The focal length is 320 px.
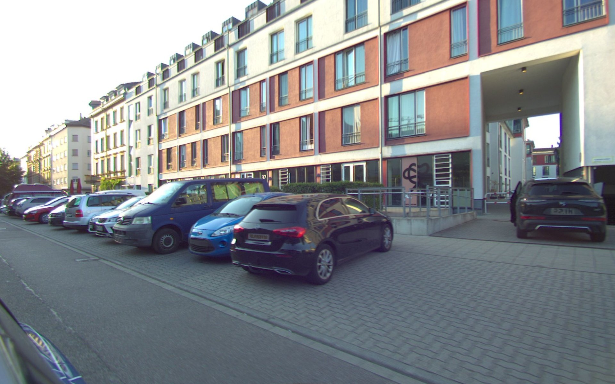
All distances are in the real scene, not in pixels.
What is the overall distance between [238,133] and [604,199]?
80.6 feet

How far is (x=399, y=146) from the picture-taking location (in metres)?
17.5

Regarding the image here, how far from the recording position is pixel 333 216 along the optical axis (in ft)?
18.4

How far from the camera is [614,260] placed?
19.8ft

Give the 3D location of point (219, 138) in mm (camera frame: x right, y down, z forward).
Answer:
(-7572, -4689, 29186)

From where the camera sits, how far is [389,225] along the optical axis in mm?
7450

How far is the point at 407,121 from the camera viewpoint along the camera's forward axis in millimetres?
17399

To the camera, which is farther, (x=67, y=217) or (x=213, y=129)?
(x=213, y=129)

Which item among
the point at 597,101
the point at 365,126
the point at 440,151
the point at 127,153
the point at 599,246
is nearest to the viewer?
the point at 599,246

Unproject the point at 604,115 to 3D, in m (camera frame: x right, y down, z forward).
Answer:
(11.37, -2.76, 12.03)

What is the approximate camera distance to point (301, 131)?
22.6 m

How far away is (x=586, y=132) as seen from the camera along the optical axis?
40.6ft

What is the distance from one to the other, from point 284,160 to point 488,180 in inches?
1088

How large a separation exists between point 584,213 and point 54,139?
3706 inches

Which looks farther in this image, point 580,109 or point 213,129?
point 213,129

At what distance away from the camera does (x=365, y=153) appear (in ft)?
62.0

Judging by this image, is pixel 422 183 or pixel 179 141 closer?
pixel 422 183

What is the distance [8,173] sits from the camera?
5801 cm

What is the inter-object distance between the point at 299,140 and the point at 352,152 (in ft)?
15.2

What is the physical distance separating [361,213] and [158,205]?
5244mm

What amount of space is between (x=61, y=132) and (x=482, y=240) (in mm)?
85127

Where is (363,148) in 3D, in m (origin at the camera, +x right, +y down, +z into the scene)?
(3.62, -2.48, 18.97)

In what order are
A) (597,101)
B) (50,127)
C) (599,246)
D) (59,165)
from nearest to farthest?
(599,246)
(597,101)
(59,165)
(50,127)
